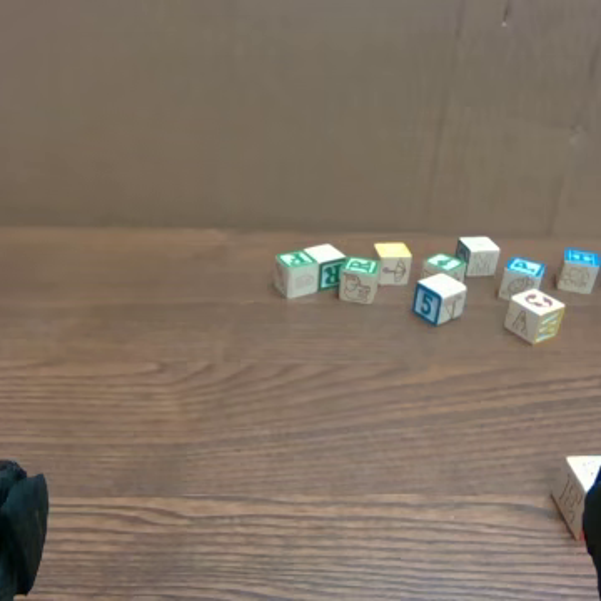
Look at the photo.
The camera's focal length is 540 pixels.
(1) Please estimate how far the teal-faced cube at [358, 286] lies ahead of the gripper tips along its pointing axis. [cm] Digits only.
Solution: 36.7
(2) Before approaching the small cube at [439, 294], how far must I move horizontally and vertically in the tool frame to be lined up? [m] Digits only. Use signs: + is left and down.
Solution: (-0.118, 0.118)
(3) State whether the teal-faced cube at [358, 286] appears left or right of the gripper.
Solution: right
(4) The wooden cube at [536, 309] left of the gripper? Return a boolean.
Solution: False
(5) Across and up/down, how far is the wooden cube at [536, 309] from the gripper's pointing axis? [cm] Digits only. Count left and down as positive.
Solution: (-19.1, 12.2)
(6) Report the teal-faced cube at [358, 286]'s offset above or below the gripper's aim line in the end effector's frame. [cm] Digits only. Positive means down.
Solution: 12.6
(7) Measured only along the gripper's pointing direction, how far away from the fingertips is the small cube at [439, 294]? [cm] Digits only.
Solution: 33.3
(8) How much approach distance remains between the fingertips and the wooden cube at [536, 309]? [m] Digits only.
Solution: 0.313
